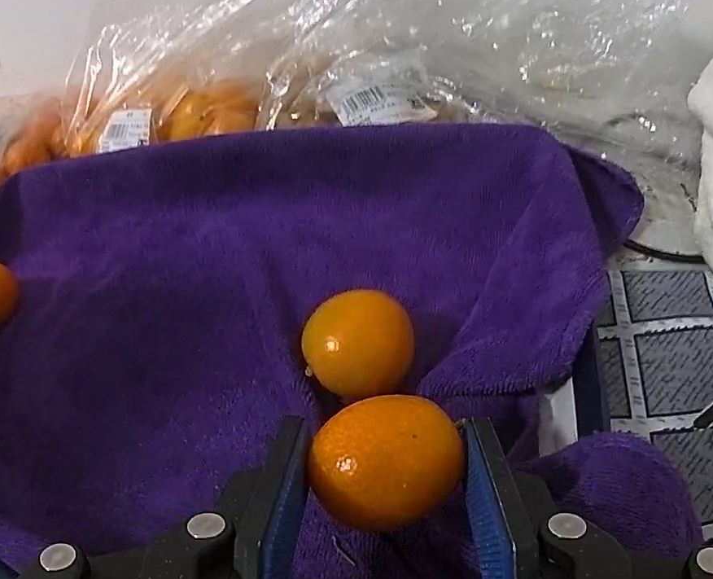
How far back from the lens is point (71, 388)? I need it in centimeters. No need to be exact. Depth: 18 centimeters.
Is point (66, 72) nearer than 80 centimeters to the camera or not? Yep.
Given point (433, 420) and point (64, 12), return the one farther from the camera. Point (64, 12) is deeper.
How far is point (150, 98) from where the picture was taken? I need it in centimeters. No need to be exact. Point (150, 98) sits about 32 centimeters away.
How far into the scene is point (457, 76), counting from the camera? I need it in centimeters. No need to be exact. Looks like 26 centimeters.
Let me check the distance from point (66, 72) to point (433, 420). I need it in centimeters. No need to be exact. Straight line: 48 centimeters.
